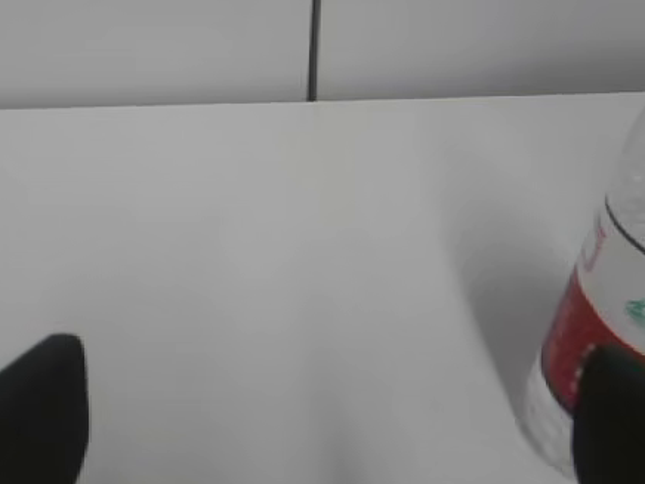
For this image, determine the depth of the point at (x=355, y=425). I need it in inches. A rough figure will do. 13 in
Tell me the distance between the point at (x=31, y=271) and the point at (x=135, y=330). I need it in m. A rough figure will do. 0.07 m
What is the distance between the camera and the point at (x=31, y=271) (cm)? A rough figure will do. 39 cm
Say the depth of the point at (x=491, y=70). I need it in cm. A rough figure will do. 53 cm
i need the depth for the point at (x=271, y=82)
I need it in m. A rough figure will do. 0.51 m
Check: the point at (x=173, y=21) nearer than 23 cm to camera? no
